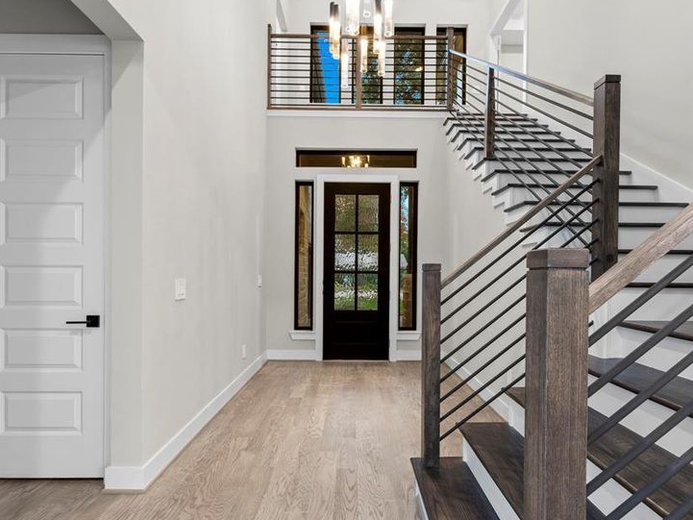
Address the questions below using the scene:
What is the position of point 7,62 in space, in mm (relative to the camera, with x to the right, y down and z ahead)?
(-1744, -1012, 2653)

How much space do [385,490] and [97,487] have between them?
4.77 ft

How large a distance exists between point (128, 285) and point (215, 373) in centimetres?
150

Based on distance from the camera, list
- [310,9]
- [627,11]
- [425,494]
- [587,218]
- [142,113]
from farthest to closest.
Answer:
[310,9] → [627,11] → [587,218] → [142,113] → [425,494]

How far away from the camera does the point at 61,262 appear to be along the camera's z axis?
8.69 feet

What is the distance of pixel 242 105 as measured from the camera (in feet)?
15.9

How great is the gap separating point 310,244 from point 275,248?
0.44 m

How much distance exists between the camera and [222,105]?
13.4 ft

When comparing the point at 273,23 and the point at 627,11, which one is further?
the point at 273,23

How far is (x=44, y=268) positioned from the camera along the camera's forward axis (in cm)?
265

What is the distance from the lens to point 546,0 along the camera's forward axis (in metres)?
5.36

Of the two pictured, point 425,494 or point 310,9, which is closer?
point 425,494

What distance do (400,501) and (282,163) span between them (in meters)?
4.59

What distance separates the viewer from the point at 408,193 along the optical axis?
20.5 feet

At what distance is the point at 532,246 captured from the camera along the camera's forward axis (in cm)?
318

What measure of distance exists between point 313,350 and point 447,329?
163cm

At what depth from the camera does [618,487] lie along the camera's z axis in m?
1.54

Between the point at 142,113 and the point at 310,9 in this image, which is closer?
the point at 142,113

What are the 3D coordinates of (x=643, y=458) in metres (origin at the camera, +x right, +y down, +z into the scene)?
(0.98, 0.65, 1.62)

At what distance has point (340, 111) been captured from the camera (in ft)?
20.3

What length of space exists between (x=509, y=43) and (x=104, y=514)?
757 centimetres

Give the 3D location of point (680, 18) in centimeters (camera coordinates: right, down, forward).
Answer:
(238, -172, 359)

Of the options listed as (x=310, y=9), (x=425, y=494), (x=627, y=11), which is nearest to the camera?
(x=425, y=494)
